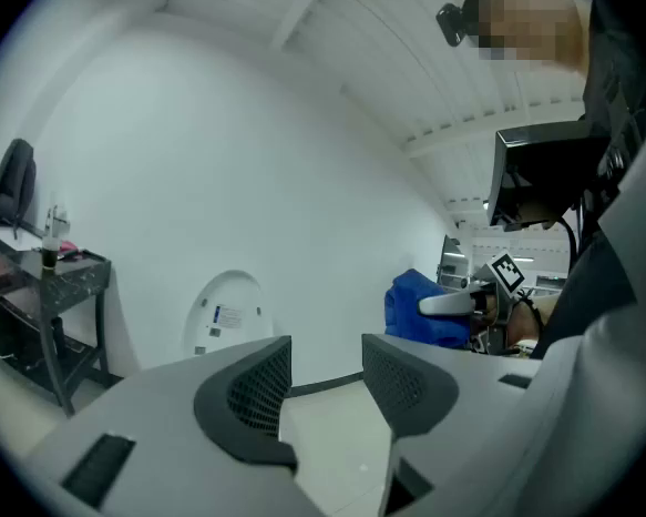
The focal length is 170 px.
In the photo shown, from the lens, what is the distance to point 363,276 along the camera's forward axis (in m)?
1.406

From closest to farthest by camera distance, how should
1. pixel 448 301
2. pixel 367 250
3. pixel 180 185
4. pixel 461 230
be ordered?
pixel 448 301, pixel 180 185, pixel 367 250, pixel 461 230

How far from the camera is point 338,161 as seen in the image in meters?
1.300

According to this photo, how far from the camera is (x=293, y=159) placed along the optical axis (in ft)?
3.362

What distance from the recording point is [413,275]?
0.236 meters

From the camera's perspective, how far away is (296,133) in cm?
105.1

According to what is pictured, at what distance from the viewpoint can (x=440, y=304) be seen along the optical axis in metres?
0.189

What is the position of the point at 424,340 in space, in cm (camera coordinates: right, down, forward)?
(13.5, 11.0, 19.0)

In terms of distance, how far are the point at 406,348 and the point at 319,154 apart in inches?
54.80

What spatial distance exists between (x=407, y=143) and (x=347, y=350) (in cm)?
290.1

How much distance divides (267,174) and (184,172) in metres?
0.458

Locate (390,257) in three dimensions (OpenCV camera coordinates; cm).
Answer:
(70.8, -0.4, 167.4)

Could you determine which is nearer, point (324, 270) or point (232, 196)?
point (232, 196)

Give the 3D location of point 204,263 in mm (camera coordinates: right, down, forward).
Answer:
(-564, 26, 705)

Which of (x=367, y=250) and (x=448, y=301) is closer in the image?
(x=448, y=301)

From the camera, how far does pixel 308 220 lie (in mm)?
1086

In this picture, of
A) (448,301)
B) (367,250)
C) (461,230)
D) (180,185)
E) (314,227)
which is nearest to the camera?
(448,301)

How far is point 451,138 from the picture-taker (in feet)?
5.326

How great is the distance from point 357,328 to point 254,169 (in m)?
1.403

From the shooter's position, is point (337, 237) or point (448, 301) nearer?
point (448, 301)

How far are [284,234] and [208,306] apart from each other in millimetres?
557

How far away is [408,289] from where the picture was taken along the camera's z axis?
22.0cm

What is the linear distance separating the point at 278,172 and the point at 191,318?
932 mm
